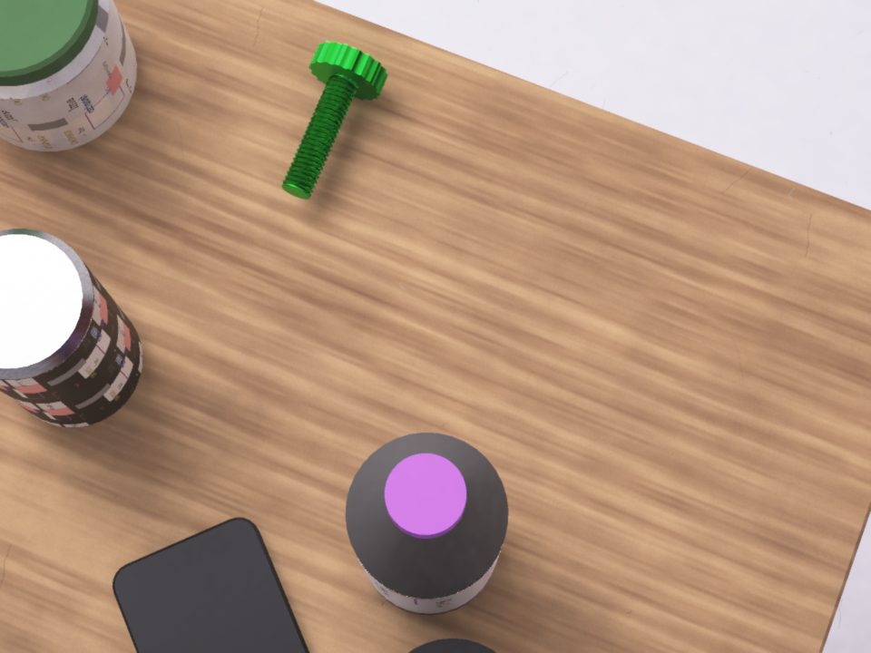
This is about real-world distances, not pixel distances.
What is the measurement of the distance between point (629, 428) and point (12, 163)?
340 mm

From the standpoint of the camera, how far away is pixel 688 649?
2.460ft

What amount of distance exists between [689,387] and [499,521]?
18.8 cm

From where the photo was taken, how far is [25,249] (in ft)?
2.200

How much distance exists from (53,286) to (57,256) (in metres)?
0.013

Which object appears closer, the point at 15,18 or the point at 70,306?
the point at 70,306

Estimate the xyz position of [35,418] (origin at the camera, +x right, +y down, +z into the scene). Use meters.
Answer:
(-0.196, 0.045, 0.777)

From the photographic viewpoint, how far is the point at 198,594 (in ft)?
2.456

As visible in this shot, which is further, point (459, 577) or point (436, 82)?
point (436, 82)

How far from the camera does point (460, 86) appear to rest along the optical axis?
2.684 feet

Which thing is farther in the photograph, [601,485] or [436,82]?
[436,82]

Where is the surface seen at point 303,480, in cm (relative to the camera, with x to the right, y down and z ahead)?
(-6.4, 7.5, 77.0)

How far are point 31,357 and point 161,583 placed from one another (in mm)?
147

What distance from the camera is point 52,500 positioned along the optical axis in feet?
2.519

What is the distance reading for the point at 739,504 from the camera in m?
0.766

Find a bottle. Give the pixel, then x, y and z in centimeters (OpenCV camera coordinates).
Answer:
(427, 521), at (-0.3, 7.1, 57.9)

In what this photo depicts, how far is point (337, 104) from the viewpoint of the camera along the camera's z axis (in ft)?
2.590

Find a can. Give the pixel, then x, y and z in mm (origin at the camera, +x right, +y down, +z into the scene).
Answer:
(62, 334), at (-156, 3, 662)

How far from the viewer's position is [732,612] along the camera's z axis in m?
0.754
